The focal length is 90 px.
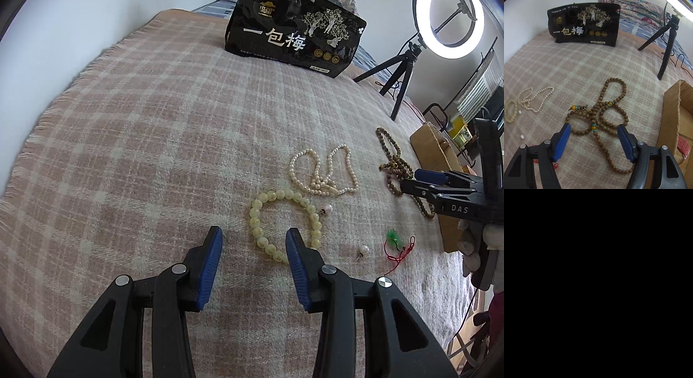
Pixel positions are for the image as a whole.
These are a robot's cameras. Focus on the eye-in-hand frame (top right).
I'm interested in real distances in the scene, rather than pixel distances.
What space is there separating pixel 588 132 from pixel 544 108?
94 millimetres

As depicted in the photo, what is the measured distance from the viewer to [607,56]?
0.226 metres

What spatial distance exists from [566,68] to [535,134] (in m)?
0.160

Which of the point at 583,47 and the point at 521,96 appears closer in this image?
the point at 521,96

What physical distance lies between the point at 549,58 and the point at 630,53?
0.810 ft

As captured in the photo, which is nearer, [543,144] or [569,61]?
[543,144]

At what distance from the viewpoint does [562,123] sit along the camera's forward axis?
13.6 centimetres

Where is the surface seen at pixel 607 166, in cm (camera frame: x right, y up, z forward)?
(1.6, -10.9, 10.5)

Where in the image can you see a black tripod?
(669, 42)

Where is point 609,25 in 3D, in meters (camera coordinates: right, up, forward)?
(0.033, 0.200, 0.200)

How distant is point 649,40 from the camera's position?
0.721ft

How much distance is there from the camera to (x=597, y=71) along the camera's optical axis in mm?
197

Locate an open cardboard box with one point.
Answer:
(685,119)

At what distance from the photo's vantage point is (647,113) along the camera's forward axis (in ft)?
0.499

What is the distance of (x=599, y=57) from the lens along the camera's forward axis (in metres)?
0.222

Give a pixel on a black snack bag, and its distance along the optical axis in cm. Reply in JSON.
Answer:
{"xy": [583, 25], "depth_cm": 21.1}

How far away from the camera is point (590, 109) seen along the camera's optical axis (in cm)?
15.0

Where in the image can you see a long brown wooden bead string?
(604,116)

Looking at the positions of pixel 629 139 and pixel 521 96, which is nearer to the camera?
pixel 629 139

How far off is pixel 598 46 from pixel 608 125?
23.6 cm

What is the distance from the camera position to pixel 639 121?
14.4cm
